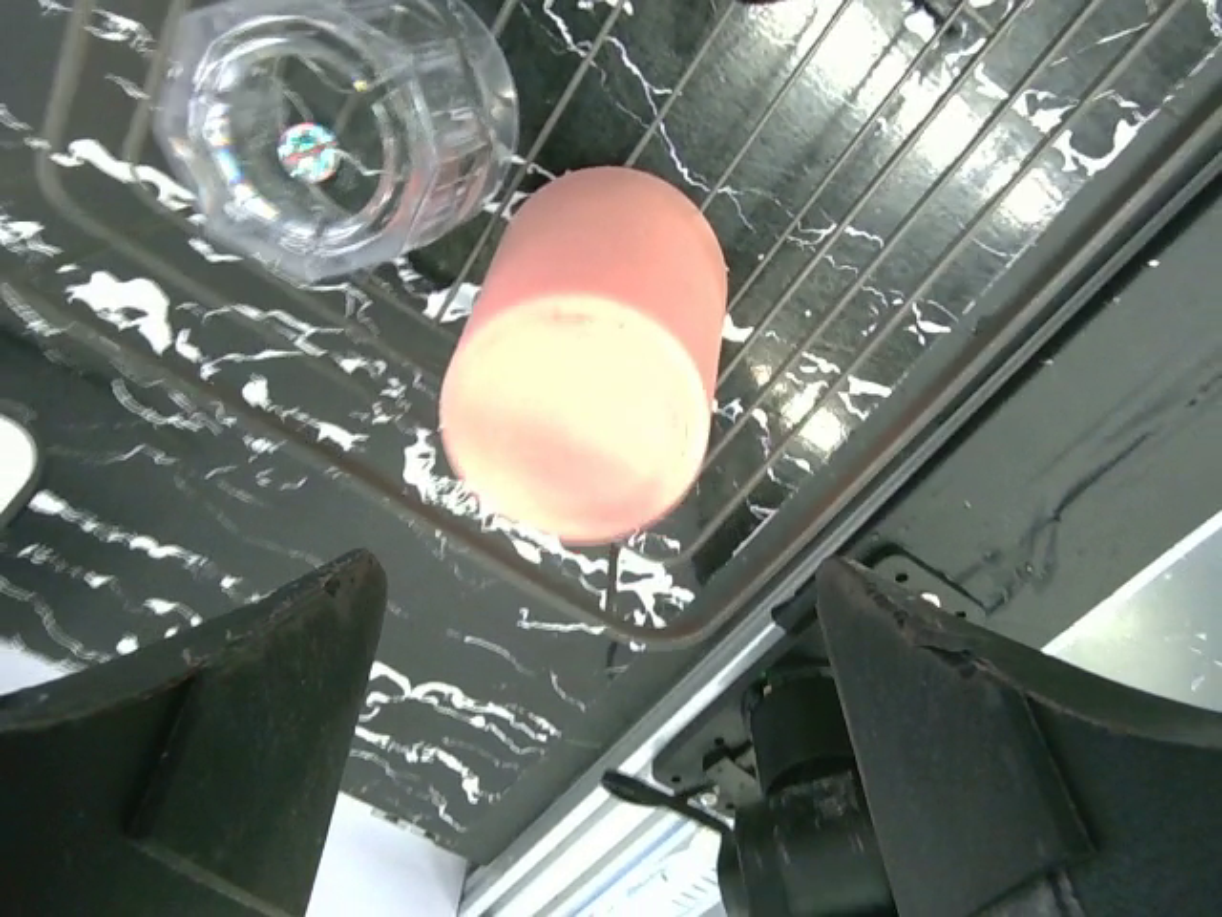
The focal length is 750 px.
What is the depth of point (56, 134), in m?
0.284
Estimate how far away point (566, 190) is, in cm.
22.8
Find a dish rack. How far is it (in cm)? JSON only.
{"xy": [854, 319], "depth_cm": 30.7}
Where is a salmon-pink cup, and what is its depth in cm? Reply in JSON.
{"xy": [579, 383], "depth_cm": 15.9}
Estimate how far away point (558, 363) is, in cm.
15.8
